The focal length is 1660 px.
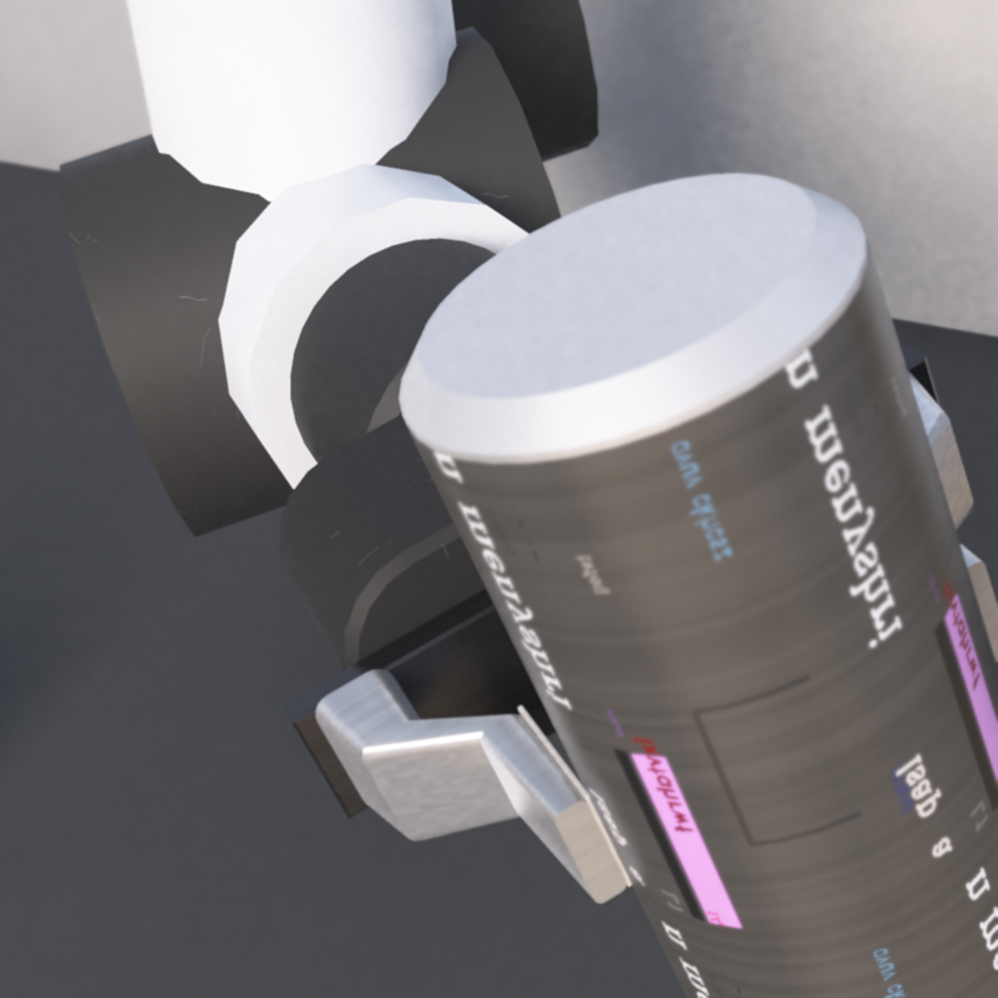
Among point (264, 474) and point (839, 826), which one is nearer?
point (839, 826)

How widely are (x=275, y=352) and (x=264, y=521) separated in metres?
0.32

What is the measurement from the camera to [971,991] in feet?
0.66

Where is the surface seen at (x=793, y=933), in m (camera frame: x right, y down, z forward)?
(0.034, 0.050, 0.192)

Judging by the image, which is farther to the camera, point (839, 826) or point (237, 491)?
point (237, 491)

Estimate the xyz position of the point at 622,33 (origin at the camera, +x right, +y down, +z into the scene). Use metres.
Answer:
(0.050, -0.189, 0.674)

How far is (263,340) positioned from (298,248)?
0.02 meters

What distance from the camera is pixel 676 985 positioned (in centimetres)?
40.3

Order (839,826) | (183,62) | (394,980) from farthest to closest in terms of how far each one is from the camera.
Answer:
1. (394,980)
2. (183,62)
3. (839,826)

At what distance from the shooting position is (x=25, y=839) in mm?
518

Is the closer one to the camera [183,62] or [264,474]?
[183,62]

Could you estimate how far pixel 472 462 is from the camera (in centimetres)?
16.7

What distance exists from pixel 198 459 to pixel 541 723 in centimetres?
13.7

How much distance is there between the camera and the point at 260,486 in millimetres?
380

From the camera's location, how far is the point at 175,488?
14.57 inches

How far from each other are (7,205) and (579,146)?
0.71m

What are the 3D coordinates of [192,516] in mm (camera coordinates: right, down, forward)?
(-71, 4, 382)

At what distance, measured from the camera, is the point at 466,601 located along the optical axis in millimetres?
245

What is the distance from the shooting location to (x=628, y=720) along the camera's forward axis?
0.18 metres

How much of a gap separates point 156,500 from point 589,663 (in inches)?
20.92

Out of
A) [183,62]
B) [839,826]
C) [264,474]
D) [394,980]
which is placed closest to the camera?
[839,826]

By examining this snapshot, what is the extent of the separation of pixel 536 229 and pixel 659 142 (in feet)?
1.15

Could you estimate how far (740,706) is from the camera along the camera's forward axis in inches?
6.86
